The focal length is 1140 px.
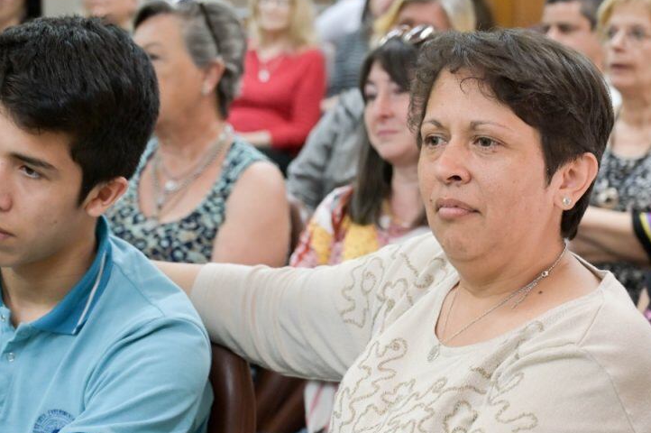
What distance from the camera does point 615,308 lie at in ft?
4.09

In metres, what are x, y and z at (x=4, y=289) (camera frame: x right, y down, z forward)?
(-0.45, 0.10, 1.58)

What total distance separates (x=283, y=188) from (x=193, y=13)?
19.2 inches

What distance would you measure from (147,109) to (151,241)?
976 millimetres

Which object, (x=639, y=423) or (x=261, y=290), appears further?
(x=261, y=290)

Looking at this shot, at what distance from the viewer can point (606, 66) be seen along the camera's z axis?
12.0 feet

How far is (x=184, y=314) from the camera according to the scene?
1.50 m

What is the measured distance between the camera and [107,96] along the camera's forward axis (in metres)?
1.50

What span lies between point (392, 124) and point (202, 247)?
1.62 feet

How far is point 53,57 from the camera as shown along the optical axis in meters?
1.48

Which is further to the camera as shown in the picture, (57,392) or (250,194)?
(250,194)

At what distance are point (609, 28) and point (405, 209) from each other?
1138 millimetres

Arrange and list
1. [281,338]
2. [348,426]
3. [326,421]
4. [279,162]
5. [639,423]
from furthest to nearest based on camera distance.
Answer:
[279,162] → [326,421] → [281,338] → [348,426] → [639,423]

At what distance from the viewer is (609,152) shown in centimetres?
301

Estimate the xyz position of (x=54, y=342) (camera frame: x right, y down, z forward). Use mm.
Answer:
(-358, 166, 1507)

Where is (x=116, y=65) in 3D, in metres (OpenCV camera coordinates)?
(-0.28, -0.20, 1.51)

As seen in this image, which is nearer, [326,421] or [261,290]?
[261,290]

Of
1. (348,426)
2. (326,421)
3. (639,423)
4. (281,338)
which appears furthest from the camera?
(326,421)

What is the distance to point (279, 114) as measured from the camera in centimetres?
510

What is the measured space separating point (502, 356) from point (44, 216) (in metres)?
0.63

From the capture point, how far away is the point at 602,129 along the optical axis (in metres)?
1.36

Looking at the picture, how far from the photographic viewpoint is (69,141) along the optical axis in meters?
1.50

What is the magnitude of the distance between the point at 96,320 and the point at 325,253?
1.00 meters
